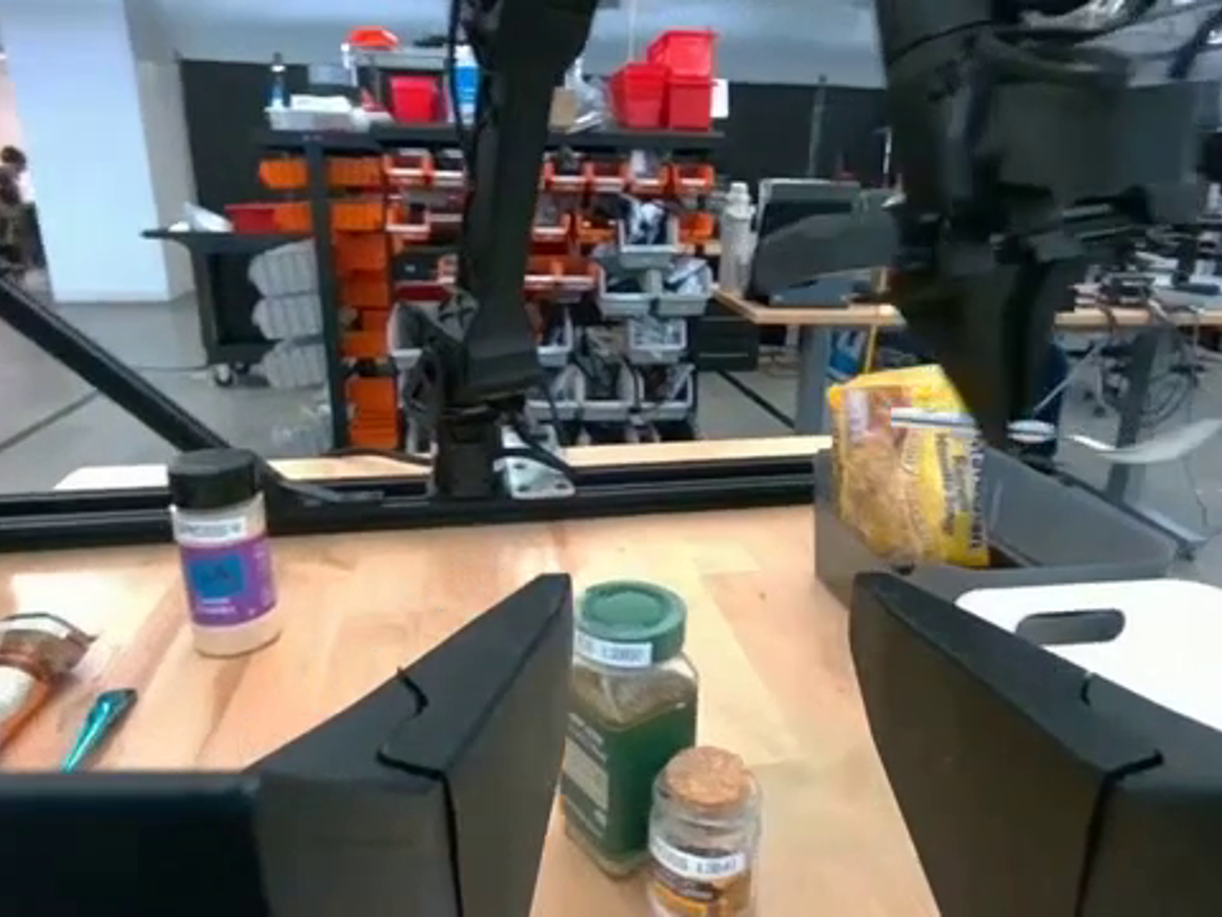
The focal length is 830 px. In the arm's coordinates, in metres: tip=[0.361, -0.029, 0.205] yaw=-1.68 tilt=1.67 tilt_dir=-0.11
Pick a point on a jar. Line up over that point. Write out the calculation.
Jar: pixel (627, 701)
Where the gripper would land: below the image
Offset right in the image ≈ -0.011 m
Offset up in the image ≈ 0.167 m
Image right, in the arm's axes = (cos(yaw), sin(yaw)) = (cos(-1.68), sin(-1.68)) = (-0.109, -0.994)
Image up, in the arm's axes = (-sin(yaw), cos(yaw)) = (0.994, -0.109)
Move = offset right × image right + offset up × image up = -0.011 × (-0.109, -0.994) + 0.167 × (0.994, -0.109) = (0.167, -0.007) m
New position = tip + move = (0.361, -0.029) + (0.167, -0.007) = (0.528, -0.036) m
Distance to move = √(0.167² + (-0.007)²) = 0.167 m
Already lined up (within 0.02 m)? 0.167 ≥ 0.02, so no
